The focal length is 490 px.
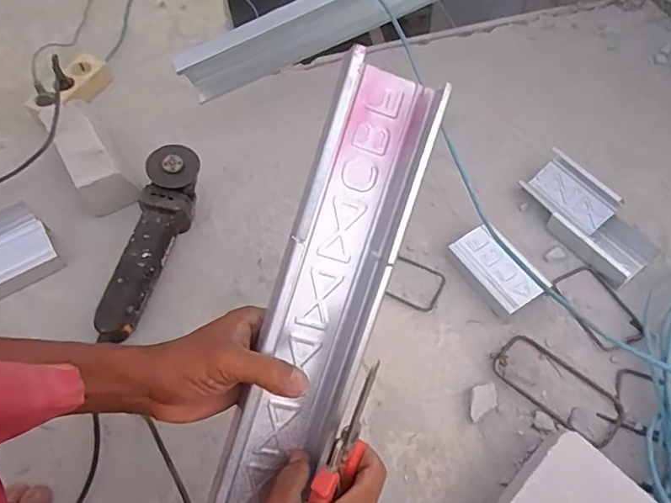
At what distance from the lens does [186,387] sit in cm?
32.8

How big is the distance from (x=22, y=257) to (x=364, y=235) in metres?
0.569

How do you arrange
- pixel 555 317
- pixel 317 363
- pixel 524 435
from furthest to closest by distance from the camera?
pixel 555 317
pixel 524 435
pixel 317 363

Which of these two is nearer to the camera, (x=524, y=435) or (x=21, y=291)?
(x=524, y=435)

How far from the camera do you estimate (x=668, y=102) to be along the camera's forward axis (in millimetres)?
871

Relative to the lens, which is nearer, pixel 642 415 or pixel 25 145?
pixel 642 415

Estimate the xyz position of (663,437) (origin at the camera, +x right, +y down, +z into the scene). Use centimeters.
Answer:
(36.8, 20.9, 55.2)

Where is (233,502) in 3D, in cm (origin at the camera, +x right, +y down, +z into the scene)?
(-8.2, 20.3, 40.0)

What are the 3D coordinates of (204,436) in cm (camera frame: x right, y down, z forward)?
(-15.3, 21.5, 57.7)

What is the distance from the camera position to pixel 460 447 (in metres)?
0.577

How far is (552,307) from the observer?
2.177ft

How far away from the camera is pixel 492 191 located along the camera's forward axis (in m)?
0.767

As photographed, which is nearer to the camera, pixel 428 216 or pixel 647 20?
pixel 428 216

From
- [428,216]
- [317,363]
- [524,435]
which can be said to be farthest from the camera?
[428,216]

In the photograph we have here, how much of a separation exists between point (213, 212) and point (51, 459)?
1.294 ft

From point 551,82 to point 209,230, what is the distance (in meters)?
0.655

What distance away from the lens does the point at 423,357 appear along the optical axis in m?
0.632

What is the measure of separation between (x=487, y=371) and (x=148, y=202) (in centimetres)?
50.8

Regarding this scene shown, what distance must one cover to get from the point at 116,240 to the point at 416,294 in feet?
1.526

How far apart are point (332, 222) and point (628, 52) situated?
2.852ft

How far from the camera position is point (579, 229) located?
0.714 metres

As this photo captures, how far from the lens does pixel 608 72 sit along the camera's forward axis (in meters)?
0.905

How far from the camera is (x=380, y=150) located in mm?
371
